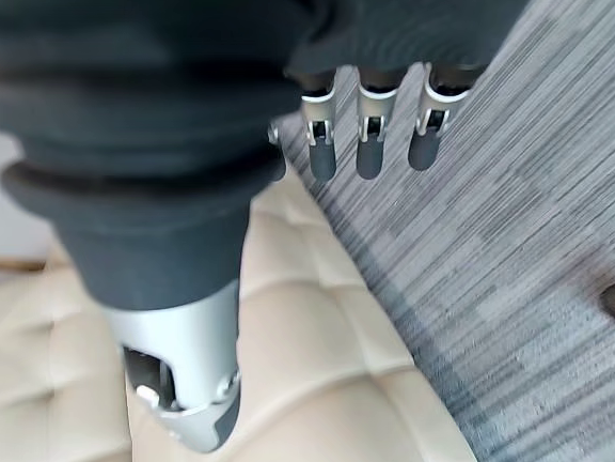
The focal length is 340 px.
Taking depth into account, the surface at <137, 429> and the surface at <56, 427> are 0.242 metres apart.
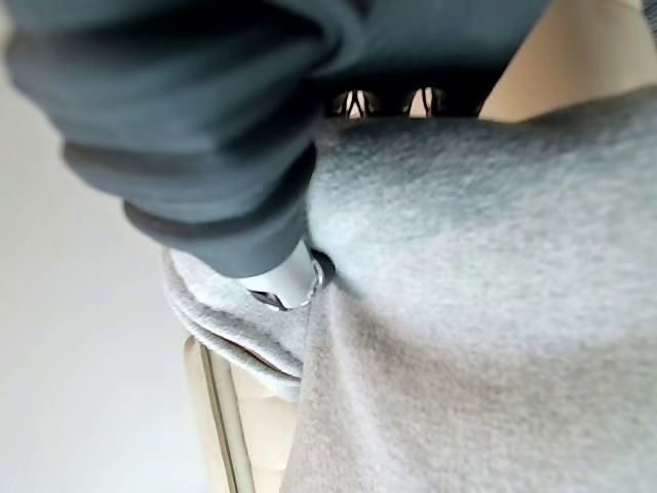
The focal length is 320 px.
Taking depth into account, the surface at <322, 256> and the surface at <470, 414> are 0.065 metres apart.
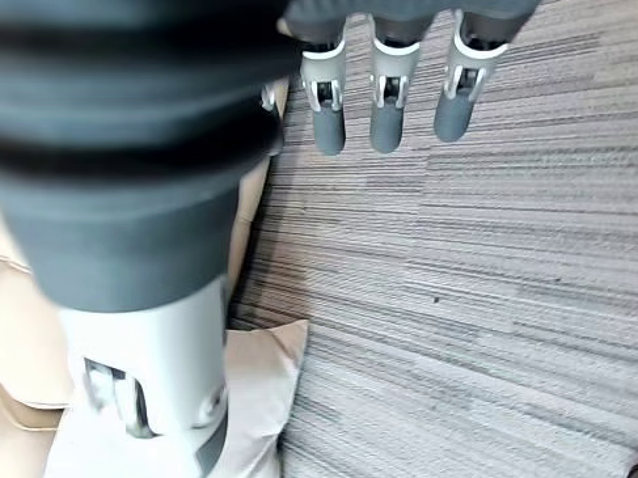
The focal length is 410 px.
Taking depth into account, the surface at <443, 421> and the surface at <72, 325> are 0.655 metres apart.
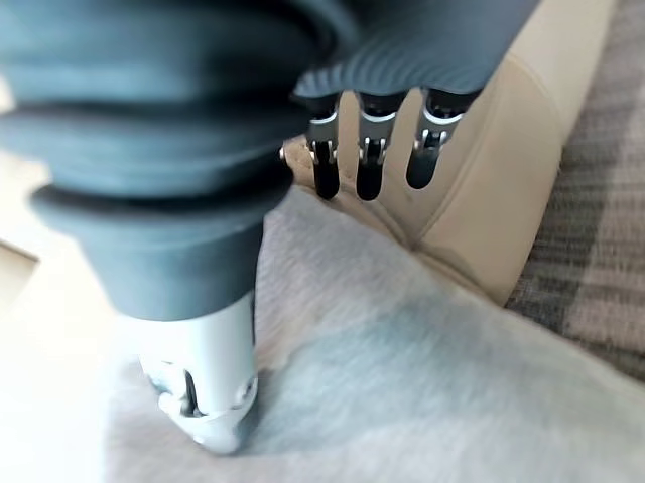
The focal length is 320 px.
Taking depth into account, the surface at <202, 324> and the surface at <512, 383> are 0.105 metres apart.
